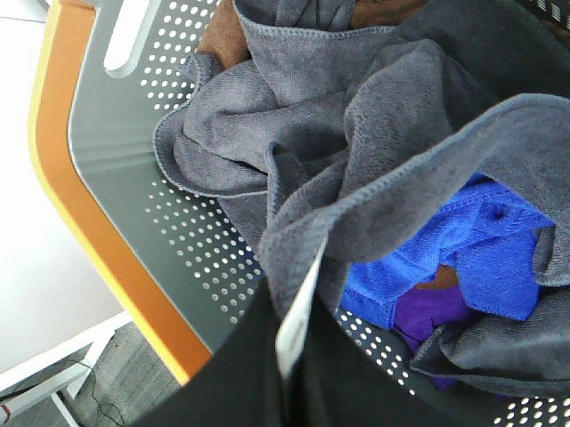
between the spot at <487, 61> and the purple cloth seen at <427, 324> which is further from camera Farther: the purple cloth seen at <427, 324>
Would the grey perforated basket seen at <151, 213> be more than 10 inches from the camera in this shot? yes
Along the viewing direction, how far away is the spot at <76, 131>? 12.0 inches from the camera.
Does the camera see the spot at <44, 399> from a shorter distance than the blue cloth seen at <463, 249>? no
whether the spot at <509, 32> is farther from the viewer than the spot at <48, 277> no
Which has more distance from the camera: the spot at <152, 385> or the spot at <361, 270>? The spot at <152, 385> is more distant.
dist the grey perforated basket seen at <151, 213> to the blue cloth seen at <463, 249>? Estimated: 8.5 inches.
